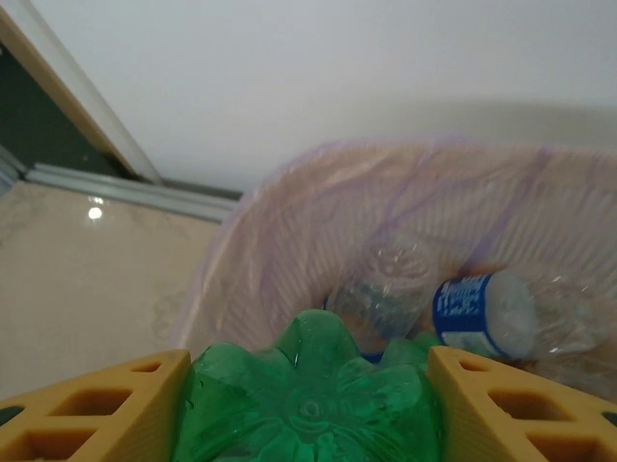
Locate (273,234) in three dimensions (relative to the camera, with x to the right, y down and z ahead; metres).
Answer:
(-0.019, 0.003, 0.218)

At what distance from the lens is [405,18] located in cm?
34.0

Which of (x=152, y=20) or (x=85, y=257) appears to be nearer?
(x=152, y=20)

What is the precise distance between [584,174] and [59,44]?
65.1 centimetres

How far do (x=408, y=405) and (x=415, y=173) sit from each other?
0.160 m

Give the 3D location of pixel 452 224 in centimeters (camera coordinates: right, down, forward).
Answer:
(9.3, -0.3, 24.1)

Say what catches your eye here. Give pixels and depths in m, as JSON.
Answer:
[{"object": "pink liner", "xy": [240, 261], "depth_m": 0.197}, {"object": "blue-labelled bottle", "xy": [482, 312], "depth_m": 0.235}, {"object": "green bottle", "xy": [312, 403], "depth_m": 0.076}]

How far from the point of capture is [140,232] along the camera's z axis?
2.019 feet

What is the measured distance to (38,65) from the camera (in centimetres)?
58.8

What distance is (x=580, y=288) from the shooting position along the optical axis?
24.6cm

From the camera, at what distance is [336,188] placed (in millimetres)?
226

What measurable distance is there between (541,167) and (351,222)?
11.1 cm

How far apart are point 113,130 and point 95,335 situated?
14.34 inches

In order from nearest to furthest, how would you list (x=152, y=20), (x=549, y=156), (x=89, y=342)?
1. (x=549, y=156)
2. (x=152, y=20)
3. (x=89, y=342)

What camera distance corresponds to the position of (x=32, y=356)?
0.523 metres

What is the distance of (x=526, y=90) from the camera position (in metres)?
0.354

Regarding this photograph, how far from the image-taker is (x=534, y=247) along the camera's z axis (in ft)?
0.787

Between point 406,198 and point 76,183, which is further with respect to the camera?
point 76,183
